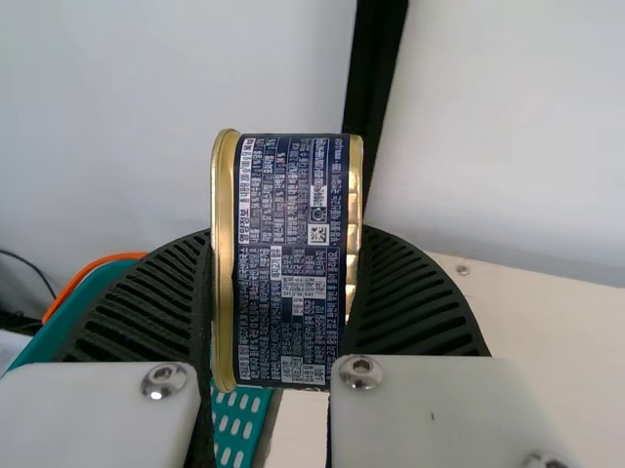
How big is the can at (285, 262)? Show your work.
Real size ≈ 7.8 cm
Edges: (284, 386), (287, 134)
Size in the image = sqrt((287 - 284)^2 + (386 - 134)^2) = 252 px
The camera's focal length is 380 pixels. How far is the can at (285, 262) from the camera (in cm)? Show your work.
Distance from the camera = focal length * real size / size in the image = 380 * 7.8 / 252 = 11.8 cm
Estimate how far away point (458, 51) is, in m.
0.338
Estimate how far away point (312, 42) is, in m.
0.358
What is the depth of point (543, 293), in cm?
43.8
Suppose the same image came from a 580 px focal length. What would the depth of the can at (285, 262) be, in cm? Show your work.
Distance from the camera = focal length * real size / size in the image = 580 * 7.8 / 252 = 18.0 cm
